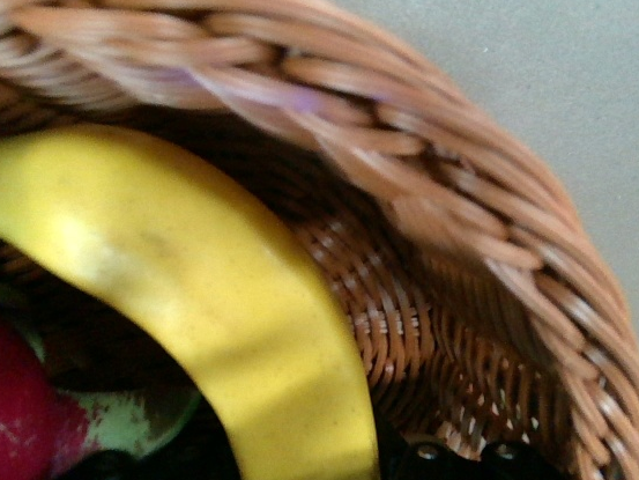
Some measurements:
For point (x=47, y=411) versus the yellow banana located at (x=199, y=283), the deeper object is point (x=47, y=411).
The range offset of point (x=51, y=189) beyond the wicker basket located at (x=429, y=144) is 1.0 in.
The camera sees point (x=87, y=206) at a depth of 3.4 in.
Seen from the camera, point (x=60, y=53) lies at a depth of 3.2 in.
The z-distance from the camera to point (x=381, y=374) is 6.0 in.
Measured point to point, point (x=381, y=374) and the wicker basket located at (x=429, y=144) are 4.2 in apart.
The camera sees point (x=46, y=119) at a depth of 4.1 in.
